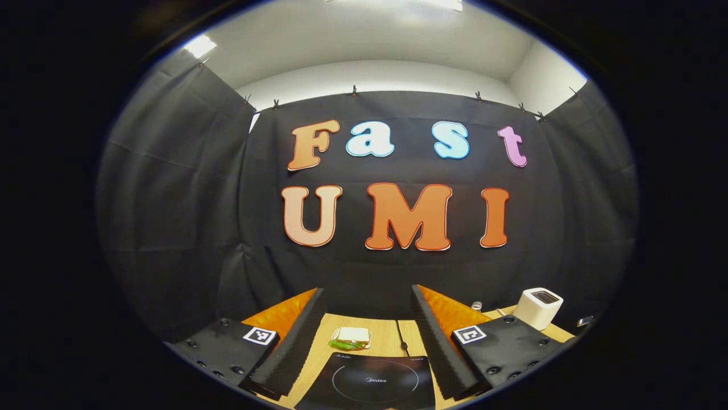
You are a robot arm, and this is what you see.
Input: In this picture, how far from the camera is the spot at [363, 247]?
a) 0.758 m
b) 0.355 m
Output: a
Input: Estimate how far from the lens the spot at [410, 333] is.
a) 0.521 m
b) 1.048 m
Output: a
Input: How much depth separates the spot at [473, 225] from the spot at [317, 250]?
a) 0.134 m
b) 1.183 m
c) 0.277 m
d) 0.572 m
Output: a
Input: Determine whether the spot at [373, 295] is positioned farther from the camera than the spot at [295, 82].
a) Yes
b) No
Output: b
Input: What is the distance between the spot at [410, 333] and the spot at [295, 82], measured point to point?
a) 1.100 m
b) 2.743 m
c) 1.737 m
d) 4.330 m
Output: b
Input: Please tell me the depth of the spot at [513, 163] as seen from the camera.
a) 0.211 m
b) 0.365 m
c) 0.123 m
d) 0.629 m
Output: d
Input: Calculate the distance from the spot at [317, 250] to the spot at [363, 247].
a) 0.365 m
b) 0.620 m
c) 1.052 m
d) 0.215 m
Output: d
